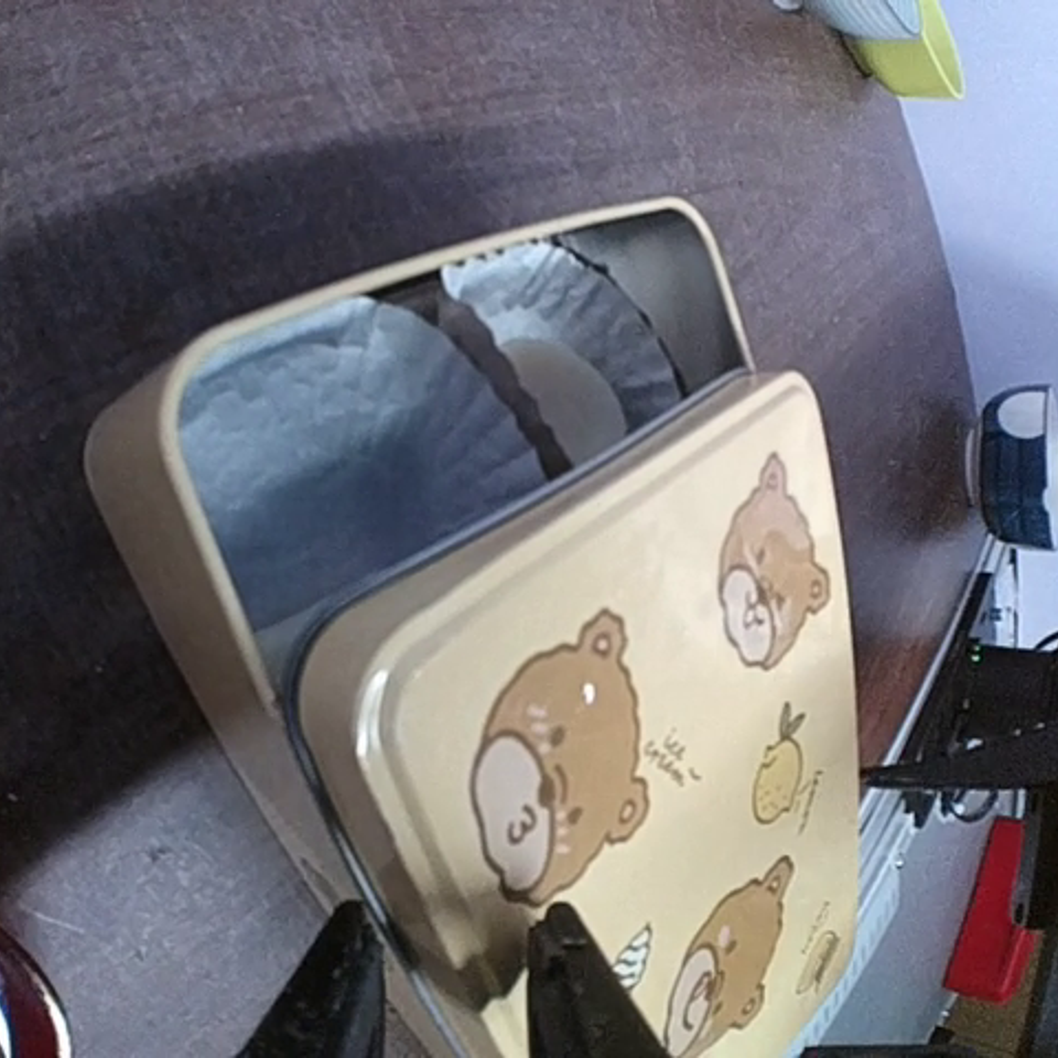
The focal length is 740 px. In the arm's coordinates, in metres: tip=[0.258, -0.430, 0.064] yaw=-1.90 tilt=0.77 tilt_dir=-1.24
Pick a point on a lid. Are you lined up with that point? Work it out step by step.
Lid: pixel (594, 710)
Spot straight below the gripper: (456, 935)
Gap right in the picture: about 0.017 m
Gap up in the picture: about 0.031 m
Picture right, in the arm's axes = (cos(yaw), sin(yaw)) = (cos(-1.90), sin(-1.90)) = (-0.323, -0.946)
Picture up, in the arm's axes = (-sin(yaw), cos(yaw)) = (0.946, -0.323)
Move = gap right * picture right + gap up * picture up = 0.017 * (-0.323, -0.946) + 0.031 * (0.946, -0.323) = (0.024, -0.026) m
Target = tip + move = (0.258, -0.430) + (0.024, -0.026) = (0.282, -0.456) m
Length of the move = sqrt(0.024^2 + (-0.026)^2) = 0.035 m
Lined up (within 0.02 m)? 0.035 >= 0.02, so no
